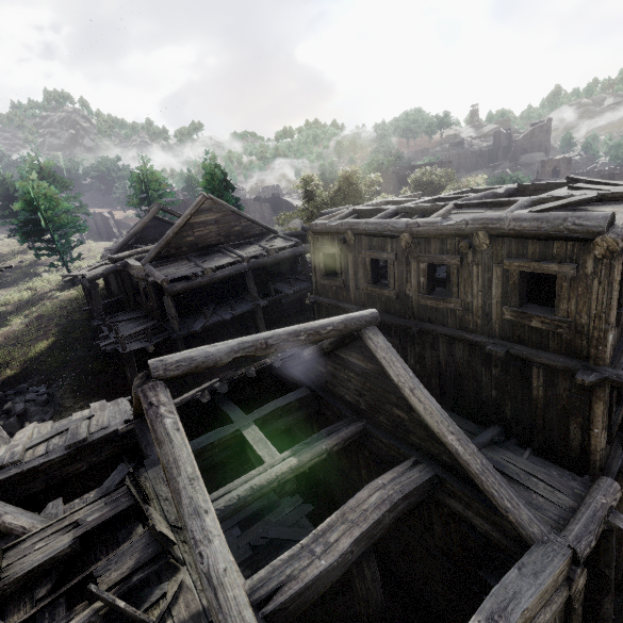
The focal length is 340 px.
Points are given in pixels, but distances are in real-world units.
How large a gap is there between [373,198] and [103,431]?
2434 cm

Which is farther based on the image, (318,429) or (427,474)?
(318,429)

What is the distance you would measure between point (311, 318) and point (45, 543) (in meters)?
18.1

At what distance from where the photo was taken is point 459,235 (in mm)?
8156

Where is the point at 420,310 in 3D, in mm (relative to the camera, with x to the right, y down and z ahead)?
(3169, -47, 9873)

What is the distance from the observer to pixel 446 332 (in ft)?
30.2

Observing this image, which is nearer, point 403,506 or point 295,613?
point 295,613

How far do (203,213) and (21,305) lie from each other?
20.1 m

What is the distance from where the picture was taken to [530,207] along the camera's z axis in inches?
334

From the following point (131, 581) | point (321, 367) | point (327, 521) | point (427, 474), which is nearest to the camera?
point (131, 581)

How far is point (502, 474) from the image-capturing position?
7.20 meters

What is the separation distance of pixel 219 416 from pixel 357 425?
4.43m

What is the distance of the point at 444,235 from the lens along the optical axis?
8462 millimetres

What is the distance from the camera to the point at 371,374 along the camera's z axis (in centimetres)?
833

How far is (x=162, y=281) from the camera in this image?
16312 millimetres

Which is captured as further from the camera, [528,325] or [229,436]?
[229,436]

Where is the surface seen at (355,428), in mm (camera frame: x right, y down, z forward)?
(1105, 2922, 8640)

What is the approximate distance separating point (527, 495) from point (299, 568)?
451 centimetres

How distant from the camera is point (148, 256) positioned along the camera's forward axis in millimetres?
18045

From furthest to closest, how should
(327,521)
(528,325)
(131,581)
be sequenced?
(528,325), (327,521), (131,581)

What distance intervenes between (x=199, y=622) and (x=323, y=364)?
240 inches

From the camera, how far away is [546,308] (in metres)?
7.43

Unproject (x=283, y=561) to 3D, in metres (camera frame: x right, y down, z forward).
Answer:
(-0.45, 4.11, 5.76)
